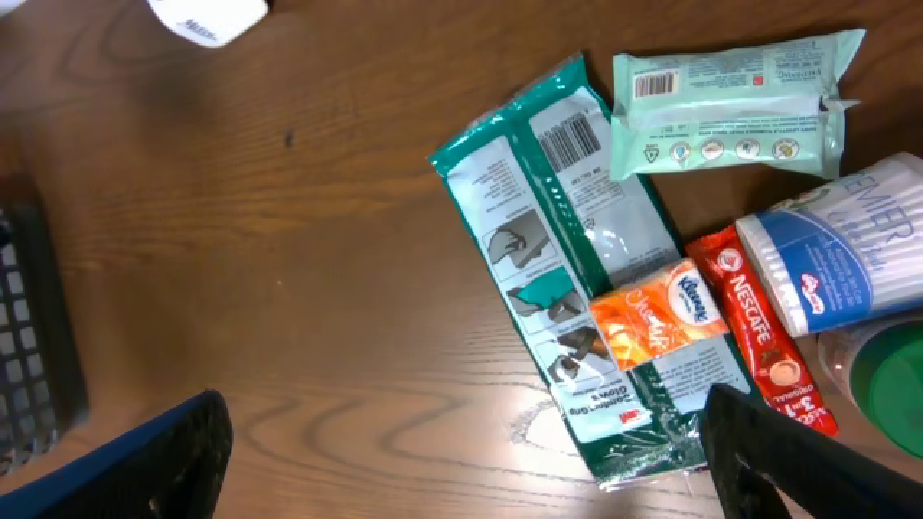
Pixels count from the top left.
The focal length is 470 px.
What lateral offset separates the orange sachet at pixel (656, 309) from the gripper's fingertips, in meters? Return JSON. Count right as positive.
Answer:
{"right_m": 0.128}
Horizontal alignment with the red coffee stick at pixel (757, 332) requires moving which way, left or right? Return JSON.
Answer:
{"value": "right"}
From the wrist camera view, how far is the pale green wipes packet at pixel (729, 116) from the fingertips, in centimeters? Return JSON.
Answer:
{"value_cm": 27.8}
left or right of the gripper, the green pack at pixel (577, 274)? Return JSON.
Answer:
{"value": "right"}
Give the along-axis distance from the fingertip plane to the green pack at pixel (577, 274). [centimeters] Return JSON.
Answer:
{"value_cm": 23.7}
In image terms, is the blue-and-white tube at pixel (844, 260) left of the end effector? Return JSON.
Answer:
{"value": false}
